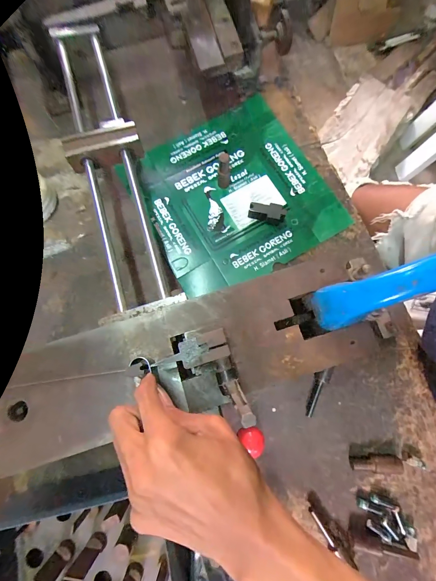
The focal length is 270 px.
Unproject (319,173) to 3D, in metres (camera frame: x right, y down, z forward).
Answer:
(0.170, -0.197, 0.452)

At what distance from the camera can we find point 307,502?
347 mm

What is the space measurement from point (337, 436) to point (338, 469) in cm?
4.0

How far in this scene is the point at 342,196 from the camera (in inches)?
17.38

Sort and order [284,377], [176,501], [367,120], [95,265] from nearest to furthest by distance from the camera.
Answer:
[176,501] → [284,377] → [95,265] → [367,120]

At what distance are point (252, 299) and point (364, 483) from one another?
0.295 m

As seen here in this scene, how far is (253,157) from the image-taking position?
1.505 feet

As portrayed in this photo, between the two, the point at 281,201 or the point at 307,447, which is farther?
the point at 281,201

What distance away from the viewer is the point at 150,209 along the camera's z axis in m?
0.433

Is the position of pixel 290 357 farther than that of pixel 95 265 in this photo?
No

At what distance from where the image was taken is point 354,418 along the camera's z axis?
1.209ft

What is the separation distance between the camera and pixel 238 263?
0.419 meters

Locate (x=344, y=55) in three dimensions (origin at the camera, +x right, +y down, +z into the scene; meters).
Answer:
(0.701, -1.306, 1.494)

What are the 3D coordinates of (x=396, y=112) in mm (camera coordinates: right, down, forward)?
(837, -835, 1262)

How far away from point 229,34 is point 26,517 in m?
0.627

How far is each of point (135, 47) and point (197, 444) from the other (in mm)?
601

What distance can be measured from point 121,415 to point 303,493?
29.3 centimetres

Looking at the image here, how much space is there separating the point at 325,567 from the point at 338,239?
1.261 feet

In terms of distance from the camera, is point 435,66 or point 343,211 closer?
point 343,211

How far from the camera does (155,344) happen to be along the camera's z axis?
27.6cm

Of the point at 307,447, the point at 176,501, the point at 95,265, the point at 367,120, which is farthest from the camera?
the point at 367,120

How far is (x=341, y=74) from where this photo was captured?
1513mm

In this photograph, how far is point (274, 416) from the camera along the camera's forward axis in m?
0.373
